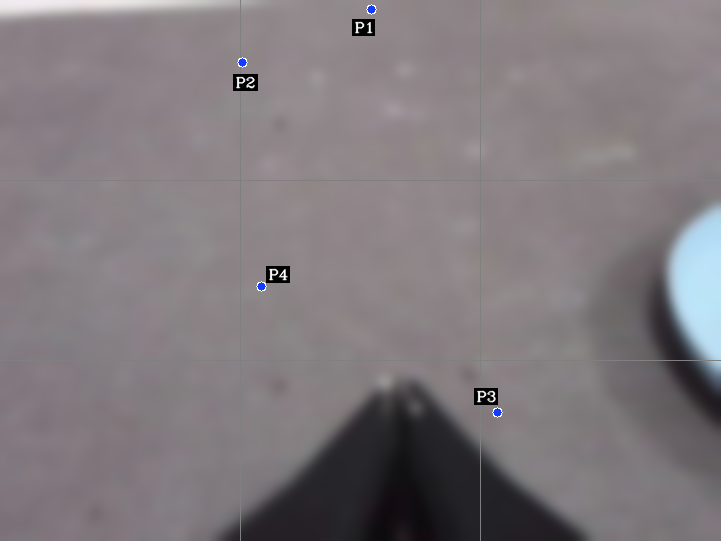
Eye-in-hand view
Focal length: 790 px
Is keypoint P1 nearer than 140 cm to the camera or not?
Yes
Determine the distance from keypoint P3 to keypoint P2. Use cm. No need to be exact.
41 cm
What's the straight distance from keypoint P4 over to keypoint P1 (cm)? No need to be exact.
42 cm
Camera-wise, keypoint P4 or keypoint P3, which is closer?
Keypoint P3
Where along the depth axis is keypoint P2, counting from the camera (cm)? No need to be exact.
61 cm
